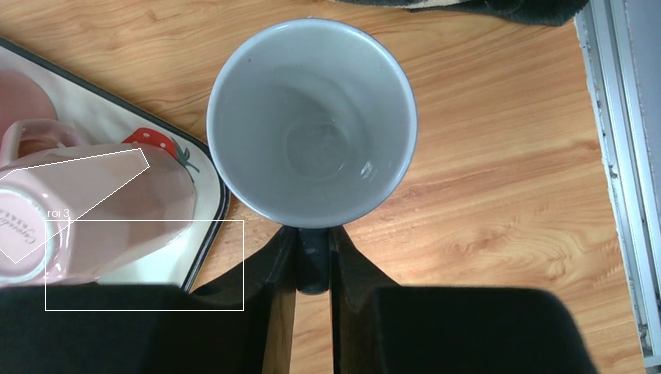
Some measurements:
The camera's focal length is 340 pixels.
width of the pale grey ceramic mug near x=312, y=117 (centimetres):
6
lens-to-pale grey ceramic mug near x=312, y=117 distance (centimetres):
14
